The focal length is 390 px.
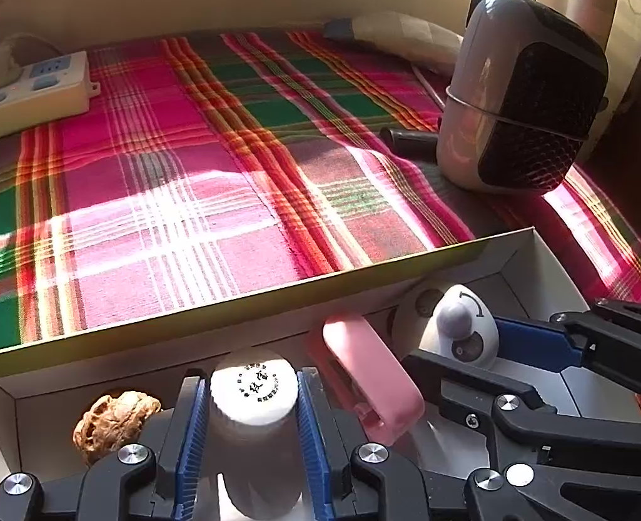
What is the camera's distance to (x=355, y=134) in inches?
10.19

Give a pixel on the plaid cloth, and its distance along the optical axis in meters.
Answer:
[158, 182], 0.187 meters

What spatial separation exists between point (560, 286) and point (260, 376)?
14.7cm

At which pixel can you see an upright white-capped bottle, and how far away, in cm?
(255,398), 10.7 cm

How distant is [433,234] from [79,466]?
0.198 metres

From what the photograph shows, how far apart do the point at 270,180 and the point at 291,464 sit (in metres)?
0.145

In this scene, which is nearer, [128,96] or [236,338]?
[236,338]

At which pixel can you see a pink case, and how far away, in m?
(368, 378), 0.118 m

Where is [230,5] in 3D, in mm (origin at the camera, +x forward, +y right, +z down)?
(344, -83, -278)

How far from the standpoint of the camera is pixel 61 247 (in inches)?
5.84

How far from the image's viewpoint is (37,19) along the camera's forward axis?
0.239 metres

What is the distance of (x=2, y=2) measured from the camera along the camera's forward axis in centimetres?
20.3

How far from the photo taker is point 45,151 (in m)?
0.189

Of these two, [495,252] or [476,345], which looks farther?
[495,252]

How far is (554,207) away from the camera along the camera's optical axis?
271 mm

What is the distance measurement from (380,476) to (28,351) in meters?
0.101

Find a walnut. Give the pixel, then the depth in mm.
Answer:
(112, 422), 87 mm

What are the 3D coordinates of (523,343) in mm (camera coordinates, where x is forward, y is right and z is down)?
(138, 83, 31)

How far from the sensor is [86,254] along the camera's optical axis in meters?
0.150

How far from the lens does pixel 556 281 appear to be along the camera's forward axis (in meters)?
0.164

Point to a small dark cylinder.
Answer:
(406, 141)

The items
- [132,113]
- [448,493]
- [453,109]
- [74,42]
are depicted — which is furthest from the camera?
[74,42]

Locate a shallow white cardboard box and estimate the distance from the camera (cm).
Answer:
(227,316), 11.6 cm
